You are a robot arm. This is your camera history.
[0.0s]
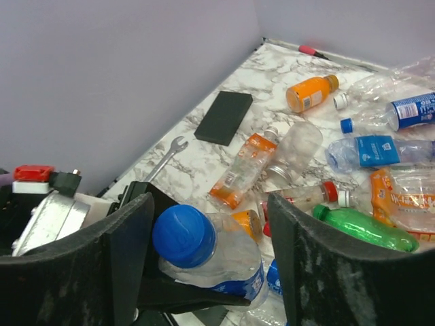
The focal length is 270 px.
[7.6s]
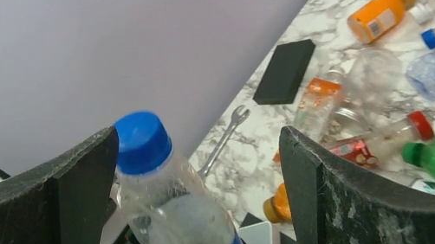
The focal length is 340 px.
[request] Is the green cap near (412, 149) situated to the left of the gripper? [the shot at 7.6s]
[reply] No
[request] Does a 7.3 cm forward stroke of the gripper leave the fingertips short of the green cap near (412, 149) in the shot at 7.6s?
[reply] Yes
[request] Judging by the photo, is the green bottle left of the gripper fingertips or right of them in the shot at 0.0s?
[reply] Right
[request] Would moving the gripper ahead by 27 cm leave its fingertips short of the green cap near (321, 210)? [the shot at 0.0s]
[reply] No
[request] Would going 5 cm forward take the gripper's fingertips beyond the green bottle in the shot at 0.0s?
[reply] No
